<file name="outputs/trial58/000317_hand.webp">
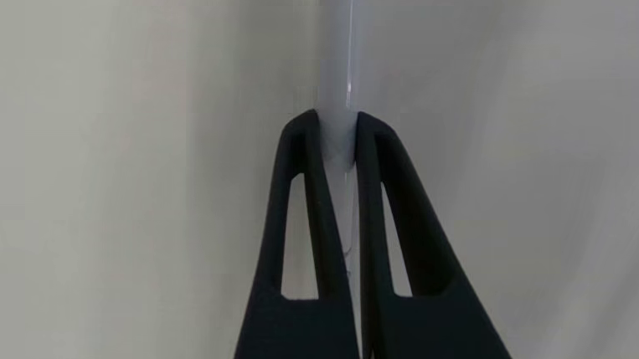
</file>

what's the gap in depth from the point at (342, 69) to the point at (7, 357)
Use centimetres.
5.0
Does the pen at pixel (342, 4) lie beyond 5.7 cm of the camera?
yes
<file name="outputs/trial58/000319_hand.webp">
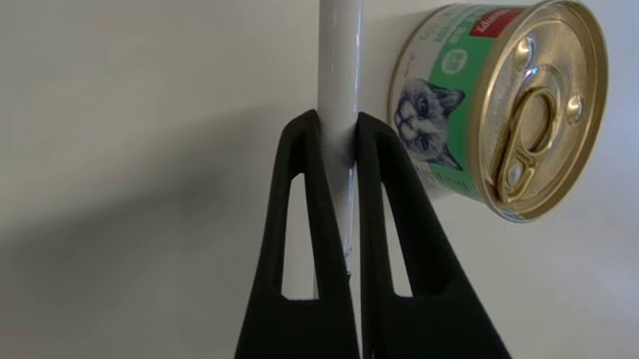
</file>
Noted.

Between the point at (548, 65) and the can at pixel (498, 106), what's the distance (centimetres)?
2.5
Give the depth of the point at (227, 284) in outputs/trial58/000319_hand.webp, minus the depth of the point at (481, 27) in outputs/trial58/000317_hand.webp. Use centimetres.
3.2
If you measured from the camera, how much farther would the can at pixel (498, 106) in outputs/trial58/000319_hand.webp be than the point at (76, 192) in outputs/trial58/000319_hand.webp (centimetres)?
3.0
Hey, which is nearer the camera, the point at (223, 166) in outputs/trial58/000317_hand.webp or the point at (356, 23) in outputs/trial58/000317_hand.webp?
point at (356, 23) in outputs/trial58/000317_hand.webp
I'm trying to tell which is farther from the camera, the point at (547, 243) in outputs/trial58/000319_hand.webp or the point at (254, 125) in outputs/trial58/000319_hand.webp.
point at (547, 243) in outputs/trial58/000319_hand.webp
